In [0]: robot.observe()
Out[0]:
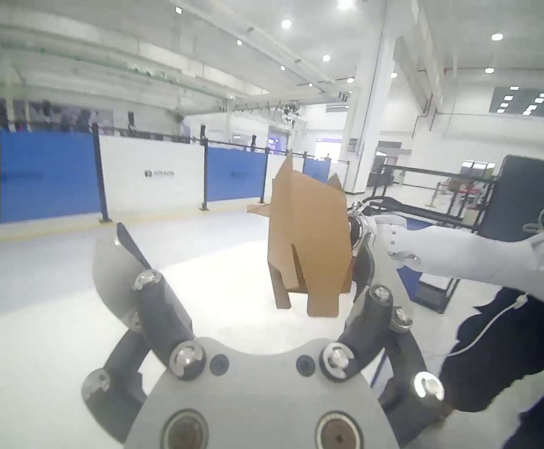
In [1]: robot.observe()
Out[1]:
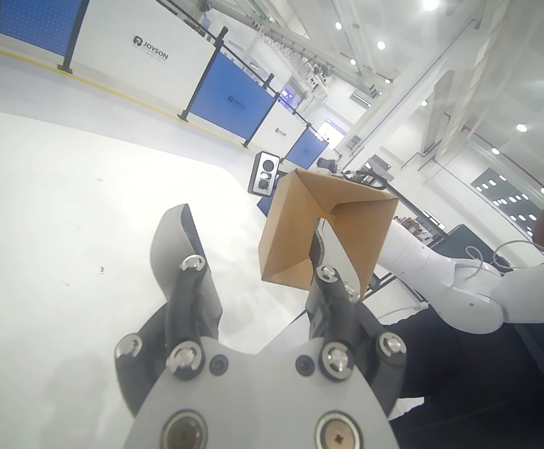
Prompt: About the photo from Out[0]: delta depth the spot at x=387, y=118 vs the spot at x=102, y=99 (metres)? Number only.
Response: 1.69

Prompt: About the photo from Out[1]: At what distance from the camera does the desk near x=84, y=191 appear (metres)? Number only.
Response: 0.35

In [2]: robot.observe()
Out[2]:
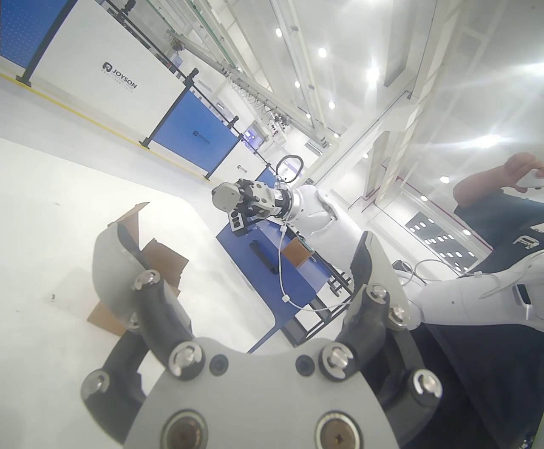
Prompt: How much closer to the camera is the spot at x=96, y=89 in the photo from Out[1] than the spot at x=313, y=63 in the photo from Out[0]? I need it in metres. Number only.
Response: 3.34

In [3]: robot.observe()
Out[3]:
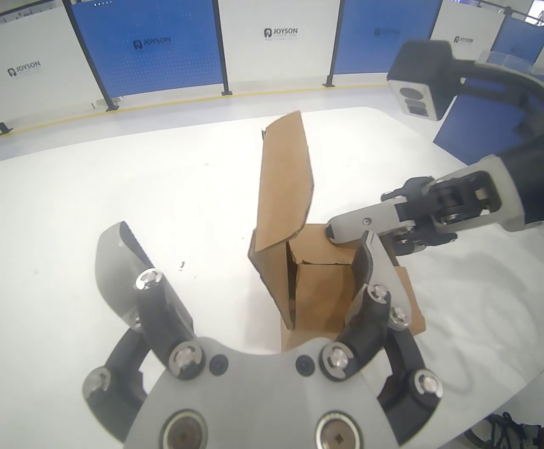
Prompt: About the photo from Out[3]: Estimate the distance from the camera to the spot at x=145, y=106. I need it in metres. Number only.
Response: 2.61

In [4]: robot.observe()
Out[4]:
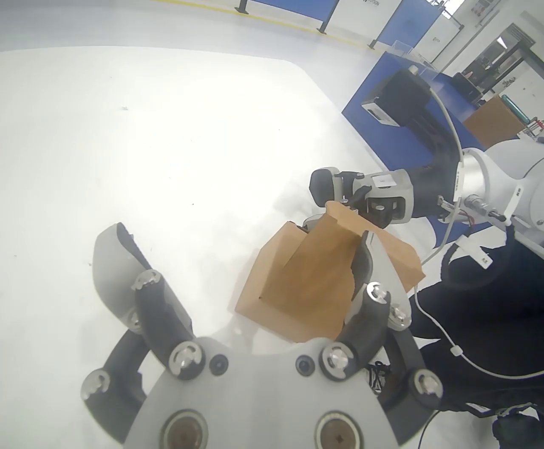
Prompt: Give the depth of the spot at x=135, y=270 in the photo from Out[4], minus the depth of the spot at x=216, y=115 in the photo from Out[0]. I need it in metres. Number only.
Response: -6.15

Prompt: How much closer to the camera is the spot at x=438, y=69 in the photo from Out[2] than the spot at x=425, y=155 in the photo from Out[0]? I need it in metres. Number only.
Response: 2.42

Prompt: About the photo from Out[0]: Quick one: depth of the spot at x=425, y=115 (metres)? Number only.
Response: 6.56

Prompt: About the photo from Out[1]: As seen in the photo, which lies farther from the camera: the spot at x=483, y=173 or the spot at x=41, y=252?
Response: spot at x=483, y=173

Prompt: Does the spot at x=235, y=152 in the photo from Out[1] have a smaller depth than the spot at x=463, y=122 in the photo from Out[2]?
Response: Yes.

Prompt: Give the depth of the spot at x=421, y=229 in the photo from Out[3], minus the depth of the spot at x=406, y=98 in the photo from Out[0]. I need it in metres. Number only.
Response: -6.10

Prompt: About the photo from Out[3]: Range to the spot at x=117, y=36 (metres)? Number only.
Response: 2.06

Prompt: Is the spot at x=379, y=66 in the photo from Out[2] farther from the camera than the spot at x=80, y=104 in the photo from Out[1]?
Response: Yes.

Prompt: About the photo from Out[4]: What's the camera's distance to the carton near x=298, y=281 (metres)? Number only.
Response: 0.15

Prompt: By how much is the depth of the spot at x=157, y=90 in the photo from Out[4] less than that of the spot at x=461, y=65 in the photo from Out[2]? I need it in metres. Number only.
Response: 3.56

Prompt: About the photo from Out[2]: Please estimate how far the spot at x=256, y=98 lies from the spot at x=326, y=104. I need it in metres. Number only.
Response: 2.15

